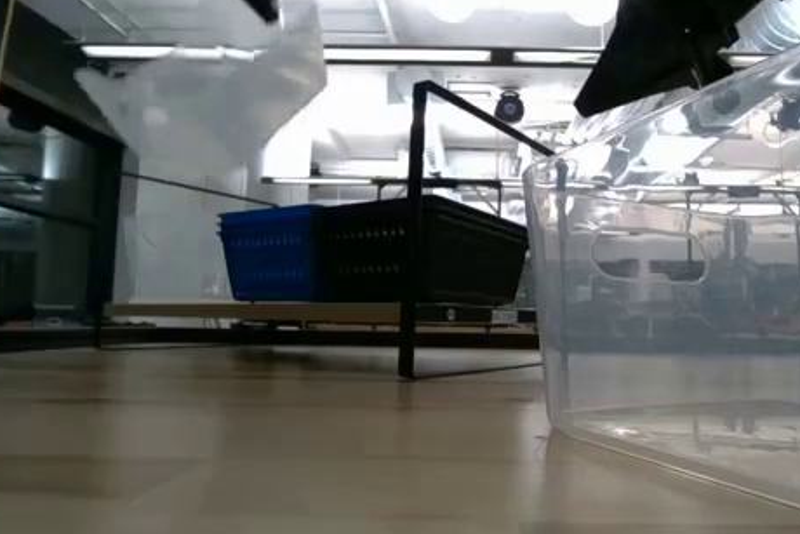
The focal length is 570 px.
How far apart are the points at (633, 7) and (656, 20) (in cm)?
2.2
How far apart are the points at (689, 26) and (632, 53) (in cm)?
3.7
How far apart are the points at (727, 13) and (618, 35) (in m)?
0.066
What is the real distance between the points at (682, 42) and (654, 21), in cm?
4.9
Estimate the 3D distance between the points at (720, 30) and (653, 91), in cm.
5.3
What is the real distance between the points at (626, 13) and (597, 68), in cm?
3.8
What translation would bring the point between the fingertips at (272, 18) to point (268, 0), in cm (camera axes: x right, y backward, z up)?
0.2, 1.6, 1.1
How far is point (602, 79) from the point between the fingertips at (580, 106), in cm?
2.5
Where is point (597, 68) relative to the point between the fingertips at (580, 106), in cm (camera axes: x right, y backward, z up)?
0.9, 1.3, 2.2
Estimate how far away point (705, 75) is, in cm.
42.8
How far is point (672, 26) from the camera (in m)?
0.347
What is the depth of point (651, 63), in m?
0.361
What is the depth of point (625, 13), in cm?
37.2
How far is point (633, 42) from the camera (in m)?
0.373
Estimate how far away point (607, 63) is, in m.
0.380
